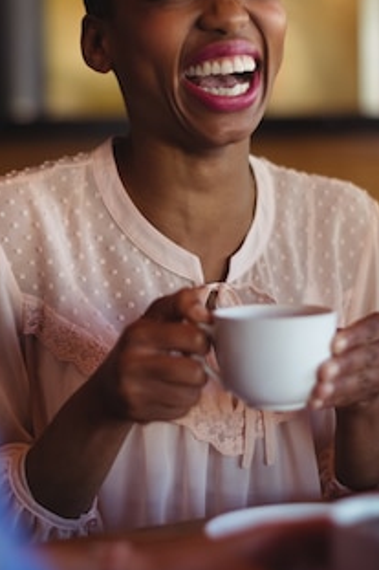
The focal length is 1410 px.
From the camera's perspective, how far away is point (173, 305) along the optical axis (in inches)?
54.0

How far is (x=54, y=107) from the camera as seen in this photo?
660cm

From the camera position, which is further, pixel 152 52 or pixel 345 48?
pixel 345 48

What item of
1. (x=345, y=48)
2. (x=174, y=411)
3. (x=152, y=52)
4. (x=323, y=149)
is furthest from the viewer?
(x=345, y=48)

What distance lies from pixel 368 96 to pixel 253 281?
16.3 ft

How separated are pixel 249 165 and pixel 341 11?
4.91 metres

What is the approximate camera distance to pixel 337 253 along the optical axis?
184 cm

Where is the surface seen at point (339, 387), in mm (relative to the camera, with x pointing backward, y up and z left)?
(-1366, -99, -145)

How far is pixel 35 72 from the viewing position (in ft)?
15.4

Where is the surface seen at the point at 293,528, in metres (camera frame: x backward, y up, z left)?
(-1.05, -0.18, -0.08)

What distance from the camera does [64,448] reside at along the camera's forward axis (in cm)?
147

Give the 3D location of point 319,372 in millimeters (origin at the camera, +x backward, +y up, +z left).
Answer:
(-1268, -79, -117)

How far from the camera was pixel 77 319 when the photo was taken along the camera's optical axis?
1736 millimetres

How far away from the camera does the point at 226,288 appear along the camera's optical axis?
5.65ft

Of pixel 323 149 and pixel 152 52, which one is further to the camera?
pixel 323 149

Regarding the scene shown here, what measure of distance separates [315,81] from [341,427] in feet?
17.1

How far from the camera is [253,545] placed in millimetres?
1059

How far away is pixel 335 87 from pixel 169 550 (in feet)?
18.7

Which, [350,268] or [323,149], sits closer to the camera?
[350,268]

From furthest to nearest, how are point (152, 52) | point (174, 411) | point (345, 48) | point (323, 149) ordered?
point (345, 48)
point (323, 149)
point (152, 52)
point (174, 411)

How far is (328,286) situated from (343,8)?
196 inches

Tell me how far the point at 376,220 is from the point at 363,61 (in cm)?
484

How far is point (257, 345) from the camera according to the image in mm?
1217
